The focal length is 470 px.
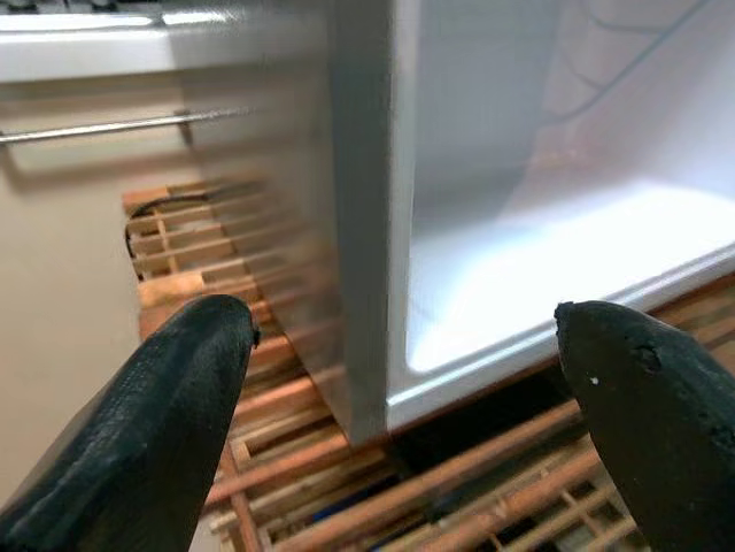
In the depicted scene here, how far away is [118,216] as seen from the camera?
0.535 metres

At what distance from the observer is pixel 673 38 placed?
0.411 m

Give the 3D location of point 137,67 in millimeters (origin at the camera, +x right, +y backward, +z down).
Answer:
(-233, -468, -204)

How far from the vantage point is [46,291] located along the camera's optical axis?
541mm

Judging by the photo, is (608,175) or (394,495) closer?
(394,495)

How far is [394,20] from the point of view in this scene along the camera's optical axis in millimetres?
128

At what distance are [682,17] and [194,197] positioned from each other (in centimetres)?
48.9

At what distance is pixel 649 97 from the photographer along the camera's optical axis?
430 mm

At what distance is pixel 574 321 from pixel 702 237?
0.363 meters

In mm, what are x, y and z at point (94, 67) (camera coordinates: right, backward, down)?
(-267, -454, -198)

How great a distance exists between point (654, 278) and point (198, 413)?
0.339 m

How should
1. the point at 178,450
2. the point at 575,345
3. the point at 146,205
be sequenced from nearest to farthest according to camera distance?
the point at 178,450, the point at 575,345, the point at 146,205

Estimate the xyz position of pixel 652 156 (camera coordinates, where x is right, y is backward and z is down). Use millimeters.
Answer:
(275, -448, -109)

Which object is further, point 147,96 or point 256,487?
point 147,96

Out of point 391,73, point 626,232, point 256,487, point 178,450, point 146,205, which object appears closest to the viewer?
point 178,450

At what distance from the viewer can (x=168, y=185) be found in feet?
1.752

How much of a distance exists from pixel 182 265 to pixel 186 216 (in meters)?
0.093

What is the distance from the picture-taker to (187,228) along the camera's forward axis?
0.439 meters

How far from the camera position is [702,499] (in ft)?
0.212

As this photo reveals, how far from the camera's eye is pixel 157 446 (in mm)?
60

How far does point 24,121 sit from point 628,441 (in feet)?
1.837

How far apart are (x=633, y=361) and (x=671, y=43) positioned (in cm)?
46.1

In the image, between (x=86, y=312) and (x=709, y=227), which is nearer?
(x=709, y=227)
